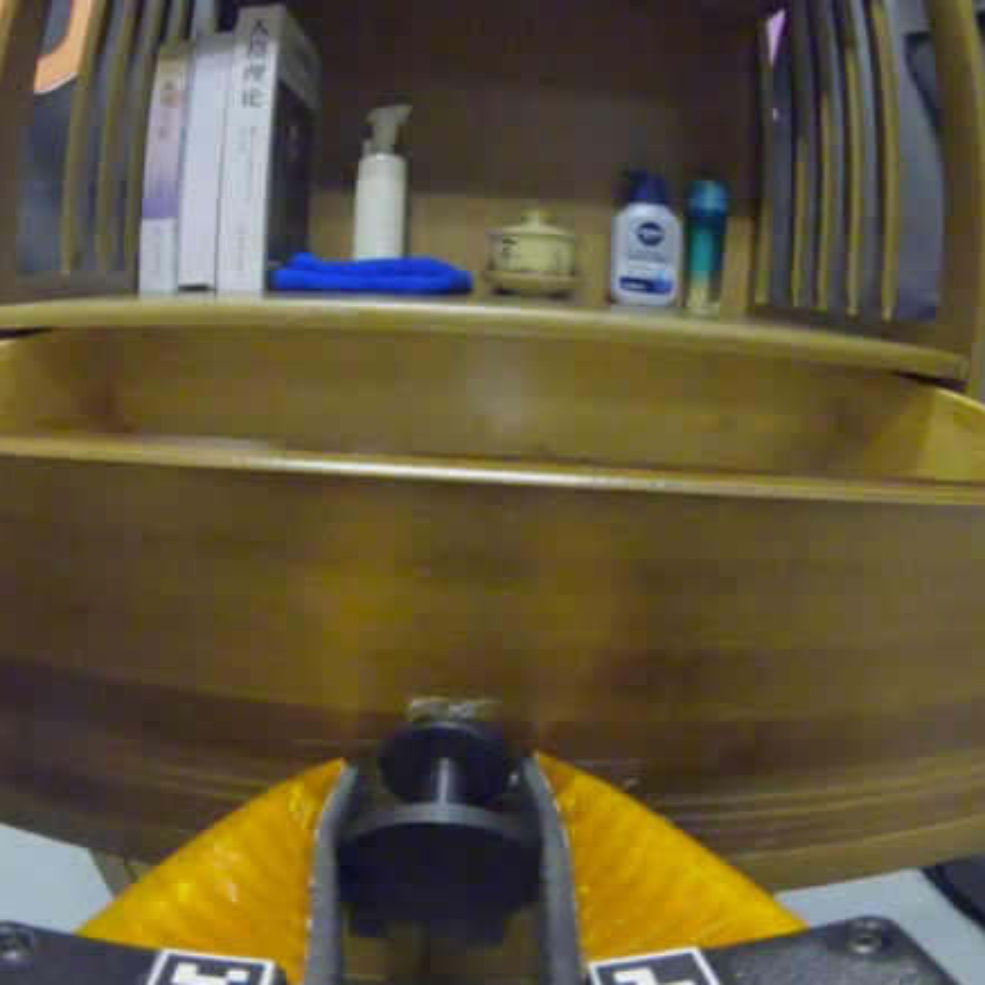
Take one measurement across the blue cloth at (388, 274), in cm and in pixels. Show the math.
True size: about 15.1 cm
Edges: (271, 273), (472, 276)
Apparent size = sqrt((472 - 271)^2 + (276 - 273)^2) = 201 px
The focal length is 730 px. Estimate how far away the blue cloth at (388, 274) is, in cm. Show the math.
Distance = focal length * true size / apparent size = 730 * 15.1 / 201 = 54.8 cm
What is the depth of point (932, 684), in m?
0.14
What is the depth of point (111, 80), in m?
0.41
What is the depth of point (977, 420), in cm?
26.8
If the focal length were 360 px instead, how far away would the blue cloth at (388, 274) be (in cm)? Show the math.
Distance = focal length * true size / apparent size = 360 * 15.1 / 201 = 27.0 cm
